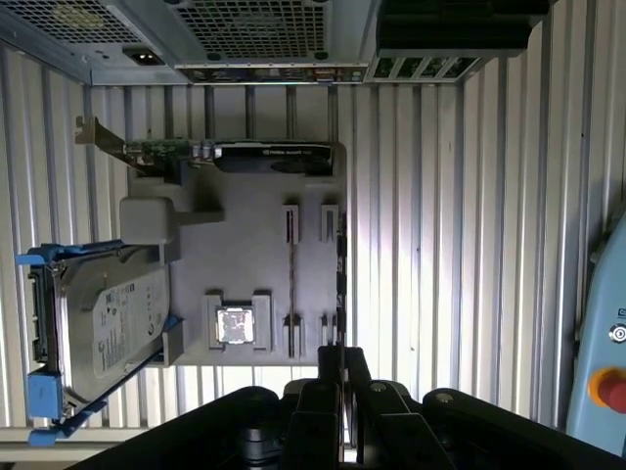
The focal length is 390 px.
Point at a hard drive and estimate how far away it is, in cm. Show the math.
Position in the image: (101, 301)
Edge pixels: (98, 398), (100, 250)
Apparent span = √((100 − 98)² + (398 − 250)²) = 148 px
True span ≈ 10.0 cm
Depth = focal length × true span / apparent span = 390 × 10.0 / 148 = 26.4 cm
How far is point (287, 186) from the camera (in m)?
0.36
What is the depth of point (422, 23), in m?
0.22
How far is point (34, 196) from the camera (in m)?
0.38
